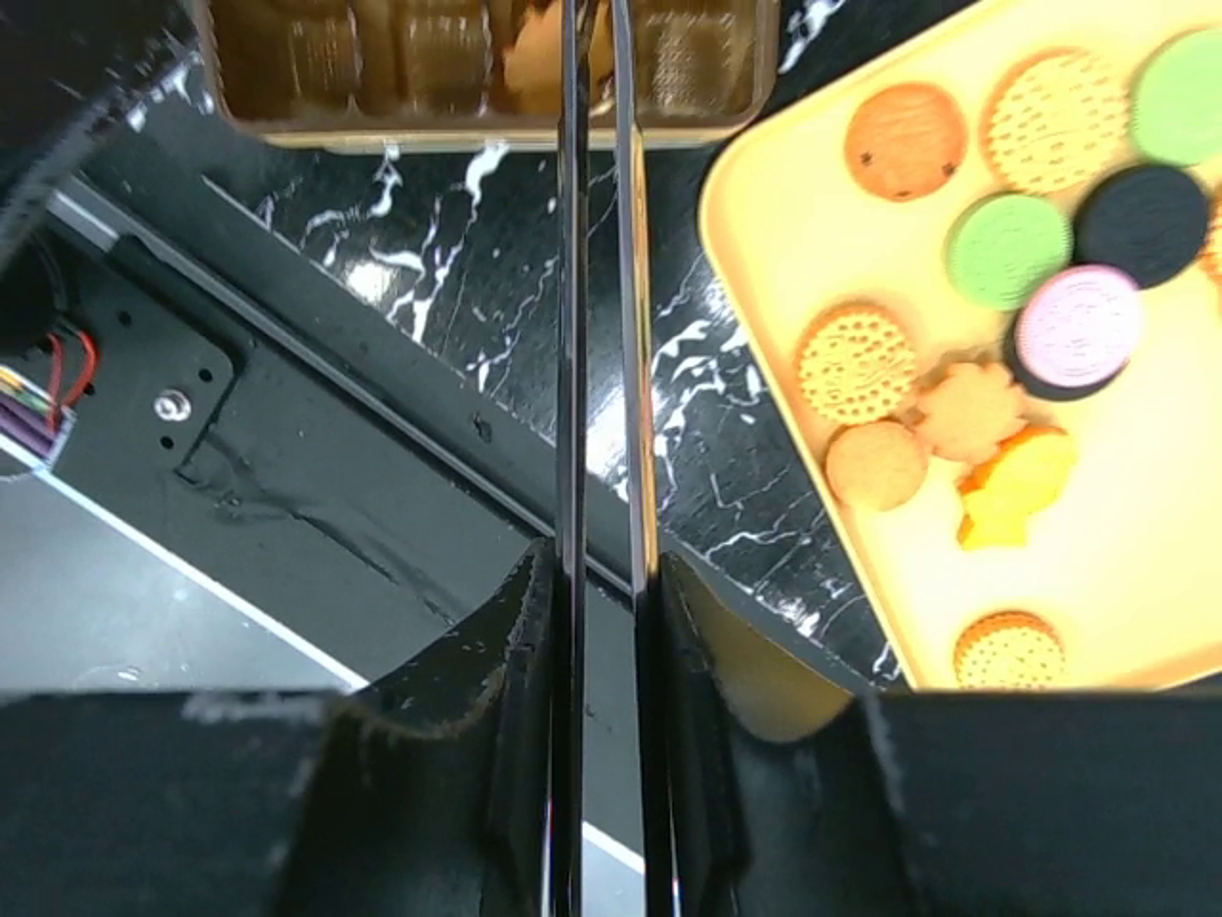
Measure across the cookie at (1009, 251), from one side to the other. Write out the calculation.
Actual size ~ 4.0 cm
Edges: (969, 211), (1040, 282)
Size in the image = sqrt((1040 - 969)**2 + (282 - 211)**2) = 100 px
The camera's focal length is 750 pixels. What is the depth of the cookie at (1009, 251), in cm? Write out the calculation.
Depth = focal length * actual size / size in the image = 750 * 4.0 / 100 = 30.0 cm
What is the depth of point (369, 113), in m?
0.258
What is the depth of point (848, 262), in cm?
29.6
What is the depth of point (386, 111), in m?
0.260
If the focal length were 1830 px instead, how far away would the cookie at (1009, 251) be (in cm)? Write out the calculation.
Depth = focal length * actual size / size in the image = 1830 * 4.0 / 100 = 73.2 cm
